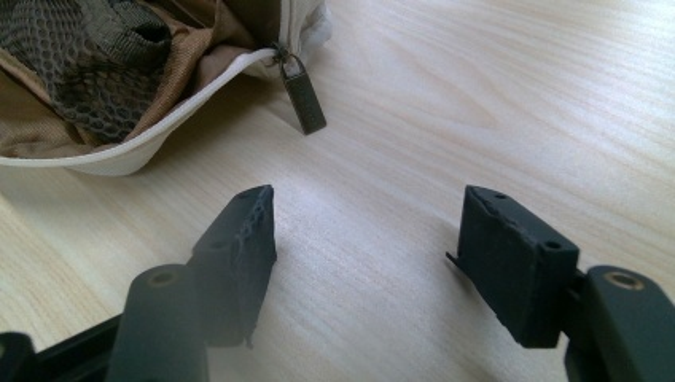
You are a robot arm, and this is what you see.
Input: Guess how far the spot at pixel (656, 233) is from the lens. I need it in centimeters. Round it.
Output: 12 cm
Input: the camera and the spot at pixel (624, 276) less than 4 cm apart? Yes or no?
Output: no
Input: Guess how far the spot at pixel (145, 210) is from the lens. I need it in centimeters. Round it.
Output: 12 cm
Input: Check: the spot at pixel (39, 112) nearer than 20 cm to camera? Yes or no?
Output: yes
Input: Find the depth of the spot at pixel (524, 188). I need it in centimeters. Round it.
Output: 13 cm
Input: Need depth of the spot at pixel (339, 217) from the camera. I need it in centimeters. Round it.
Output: 12 cm
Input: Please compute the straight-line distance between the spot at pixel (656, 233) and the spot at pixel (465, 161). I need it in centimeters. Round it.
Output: 7 cm
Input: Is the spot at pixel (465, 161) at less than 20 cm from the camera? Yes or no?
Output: yes
